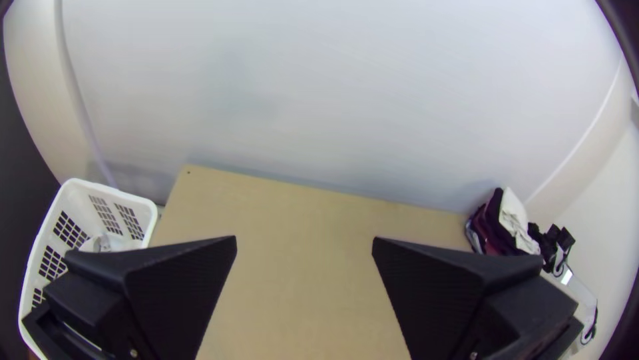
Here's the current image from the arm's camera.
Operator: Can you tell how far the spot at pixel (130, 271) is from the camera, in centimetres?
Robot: 4.1 cm
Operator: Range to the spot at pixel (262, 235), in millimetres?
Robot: 500 mm
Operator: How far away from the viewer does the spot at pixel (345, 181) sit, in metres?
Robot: 0.675 m
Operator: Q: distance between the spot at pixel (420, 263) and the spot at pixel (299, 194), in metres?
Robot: 0.526 m
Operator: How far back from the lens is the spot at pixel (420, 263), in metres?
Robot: 0.070 m
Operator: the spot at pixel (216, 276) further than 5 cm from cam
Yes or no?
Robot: yes
